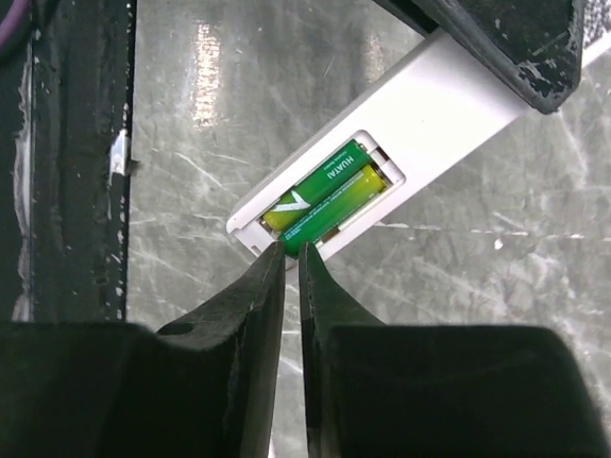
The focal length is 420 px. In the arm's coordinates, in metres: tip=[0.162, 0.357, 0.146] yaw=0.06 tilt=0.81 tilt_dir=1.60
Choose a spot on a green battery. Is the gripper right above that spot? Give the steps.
Green battery: pixel (352, 157)
Where the gripper would land: (291, 252)
Offset right in the image ≈ 0.020 m
Offset up in the image ≈ 0.034 m
Image right, in the arm's axes = (cos(yaw), sin(yaw)) = (cos(0.06), sin(0.06)) = (0.998, 0.060)
Image up, in the arm's axes = (-sin(yaw), cos(yaw)) = (-0.060, 0.998)
Move = offset right × image right + offset up × image up = 0.020 × (0.998, 0.060) + 0.034 × (-0.060, 0.998) = (0.018, 0.035) m
Target = tip + move = (0.162, 0.357) + (0.018, 0.035) = (0.180, 0.392) m
Distance to move = √(0.018² + 0.035²) = 0.039 m
Lined up (within 0.02 m)? 0.039 ≥ 0.02, so no
